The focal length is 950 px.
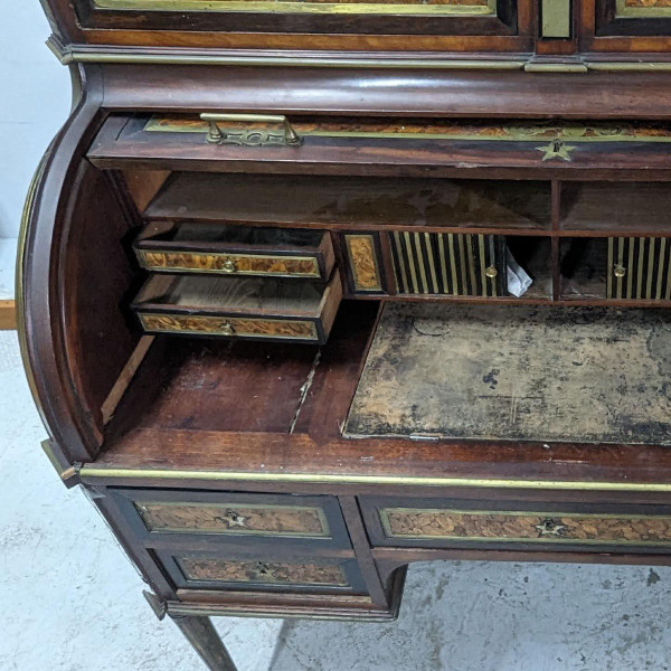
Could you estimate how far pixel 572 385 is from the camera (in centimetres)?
142

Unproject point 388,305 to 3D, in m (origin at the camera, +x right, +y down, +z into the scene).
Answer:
(0.09, -0.05, 1.62)

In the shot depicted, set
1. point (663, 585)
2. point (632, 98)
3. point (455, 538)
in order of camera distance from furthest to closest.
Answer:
point (663, 585) → point (455, 538) → point (632, 98)

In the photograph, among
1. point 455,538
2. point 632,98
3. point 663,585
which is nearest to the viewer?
point 632,98

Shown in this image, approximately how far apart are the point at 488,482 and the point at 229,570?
51cm

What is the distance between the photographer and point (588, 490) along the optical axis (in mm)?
1287

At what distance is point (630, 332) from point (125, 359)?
31.4 inches

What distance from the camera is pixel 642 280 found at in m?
1.37

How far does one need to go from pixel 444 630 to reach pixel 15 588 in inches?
37.2

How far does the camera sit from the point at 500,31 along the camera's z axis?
1.22m

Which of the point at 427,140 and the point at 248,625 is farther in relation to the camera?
the point at 248,625

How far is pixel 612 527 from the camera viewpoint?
1371mm

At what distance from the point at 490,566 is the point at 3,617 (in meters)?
1.05

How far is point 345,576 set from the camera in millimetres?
1557

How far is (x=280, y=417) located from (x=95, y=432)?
0.27 m

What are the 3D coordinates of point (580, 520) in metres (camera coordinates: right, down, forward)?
(0.35, 0.27, 1.37)

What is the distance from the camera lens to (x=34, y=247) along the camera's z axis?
4.35ft

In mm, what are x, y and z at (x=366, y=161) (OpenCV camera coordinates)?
(41, -232, 1274)

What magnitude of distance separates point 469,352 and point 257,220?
393 mm

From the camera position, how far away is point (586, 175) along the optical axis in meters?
1.22

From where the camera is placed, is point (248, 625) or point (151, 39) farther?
point (248, 625)

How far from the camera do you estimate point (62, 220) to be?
135 cm
